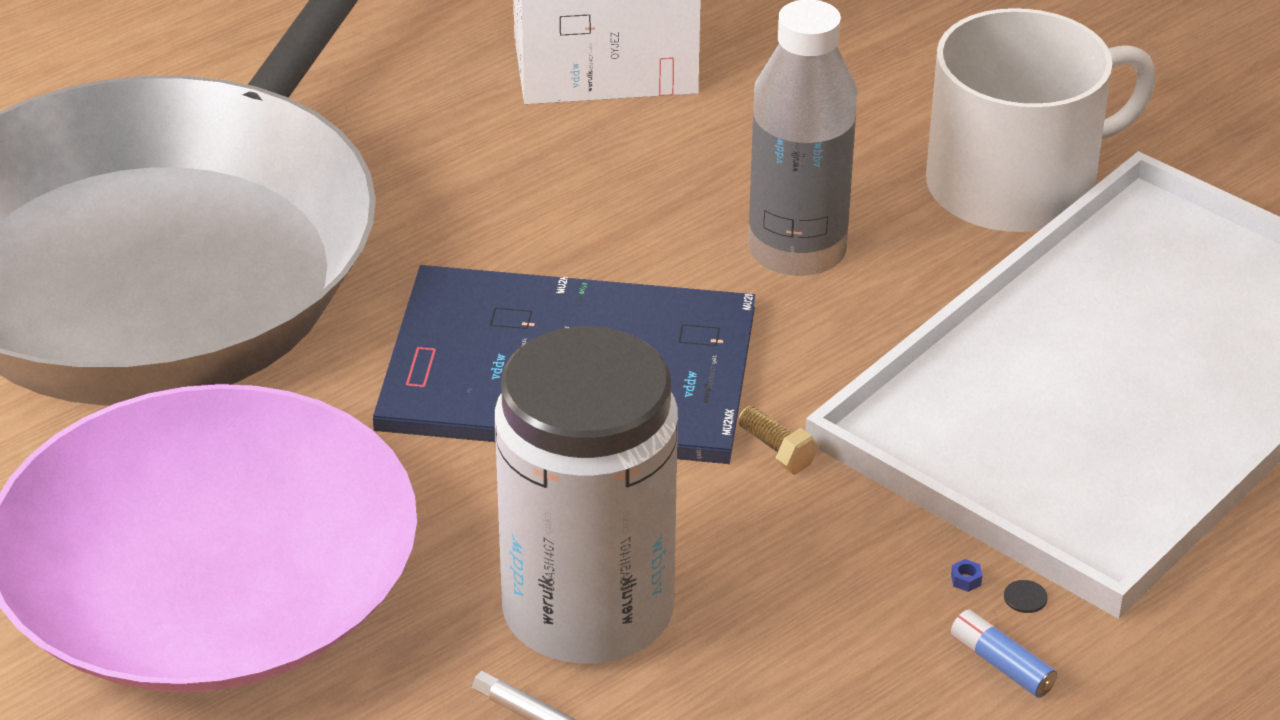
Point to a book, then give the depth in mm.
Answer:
(515,308), 1392 mm

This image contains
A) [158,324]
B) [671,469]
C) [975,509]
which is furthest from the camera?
[158,324]

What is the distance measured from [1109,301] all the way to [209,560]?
1.552 feet

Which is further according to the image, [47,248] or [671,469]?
[47,248]

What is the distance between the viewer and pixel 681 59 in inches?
60.39

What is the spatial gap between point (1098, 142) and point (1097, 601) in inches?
11.93

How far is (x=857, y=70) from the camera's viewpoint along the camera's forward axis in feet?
5.148

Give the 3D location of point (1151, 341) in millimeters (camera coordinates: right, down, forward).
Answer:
(255, -9, 1385)

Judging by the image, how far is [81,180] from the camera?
148.0 centimetres

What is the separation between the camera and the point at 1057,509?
1.292 m

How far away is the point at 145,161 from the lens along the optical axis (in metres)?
1.488

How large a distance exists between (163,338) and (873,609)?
387 millimetres

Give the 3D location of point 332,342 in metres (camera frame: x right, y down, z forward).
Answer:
(-0.153, -0.009, 1.385)

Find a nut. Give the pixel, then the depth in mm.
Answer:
[967,570], 1262 mm

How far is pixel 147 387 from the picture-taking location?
132.9 cm

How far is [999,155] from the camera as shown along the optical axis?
4.683 feet

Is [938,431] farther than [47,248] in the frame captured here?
No

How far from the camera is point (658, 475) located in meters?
1.160

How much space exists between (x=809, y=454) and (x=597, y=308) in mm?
148
